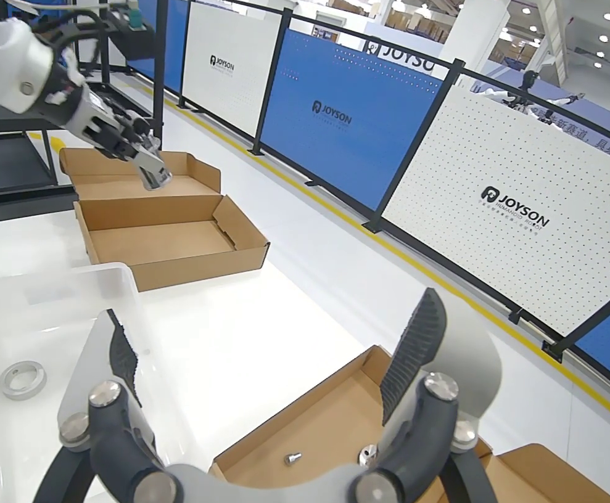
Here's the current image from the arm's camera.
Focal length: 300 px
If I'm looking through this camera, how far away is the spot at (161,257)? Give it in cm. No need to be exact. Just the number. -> 54
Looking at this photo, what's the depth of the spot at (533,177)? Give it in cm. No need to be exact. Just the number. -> 147
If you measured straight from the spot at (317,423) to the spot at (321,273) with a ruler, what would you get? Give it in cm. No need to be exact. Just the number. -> 116
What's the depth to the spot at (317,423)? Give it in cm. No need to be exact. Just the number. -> 38
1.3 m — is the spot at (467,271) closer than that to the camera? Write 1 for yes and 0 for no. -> 0
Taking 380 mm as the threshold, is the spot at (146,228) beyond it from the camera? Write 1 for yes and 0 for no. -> 1
